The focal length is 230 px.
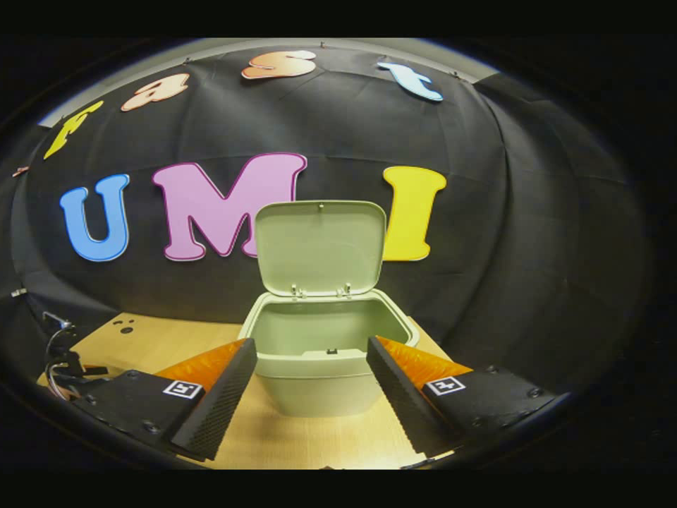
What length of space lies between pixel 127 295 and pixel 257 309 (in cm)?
60.2

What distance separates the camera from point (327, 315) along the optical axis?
0.420m

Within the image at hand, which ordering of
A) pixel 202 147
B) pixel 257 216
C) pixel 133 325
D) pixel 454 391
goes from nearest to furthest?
pixel 454 391, pixel 257 216, pixel 202 147, pixel 133 325

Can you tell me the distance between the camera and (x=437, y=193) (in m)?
0.514

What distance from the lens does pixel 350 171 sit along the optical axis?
1.528 feet

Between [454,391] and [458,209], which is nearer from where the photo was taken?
[454,391]

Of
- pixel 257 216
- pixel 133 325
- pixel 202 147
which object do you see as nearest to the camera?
pixel 257 216

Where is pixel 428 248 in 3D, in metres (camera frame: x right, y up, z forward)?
(0.249, 0.020, 0.583)

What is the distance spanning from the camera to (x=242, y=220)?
458 mm

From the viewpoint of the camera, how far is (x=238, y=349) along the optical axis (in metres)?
0.116

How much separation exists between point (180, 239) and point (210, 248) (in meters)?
0.084

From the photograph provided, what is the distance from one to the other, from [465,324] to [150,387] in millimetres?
942

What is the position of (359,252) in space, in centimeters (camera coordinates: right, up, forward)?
(3.4, 0.3, 36.5)

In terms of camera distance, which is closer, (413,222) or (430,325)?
(413,222)

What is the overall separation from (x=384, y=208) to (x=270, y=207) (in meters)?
0.296

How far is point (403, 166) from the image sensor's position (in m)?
0.474

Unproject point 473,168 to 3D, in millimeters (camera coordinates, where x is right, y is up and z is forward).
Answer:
(384, 267, 498)

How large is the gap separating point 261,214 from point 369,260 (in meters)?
0.193

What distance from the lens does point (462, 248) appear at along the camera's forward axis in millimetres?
606

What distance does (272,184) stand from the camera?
1.446 feet

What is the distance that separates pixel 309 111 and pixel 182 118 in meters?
0.311

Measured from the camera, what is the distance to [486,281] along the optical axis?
2.188ft

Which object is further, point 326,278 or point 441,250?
point 441,250
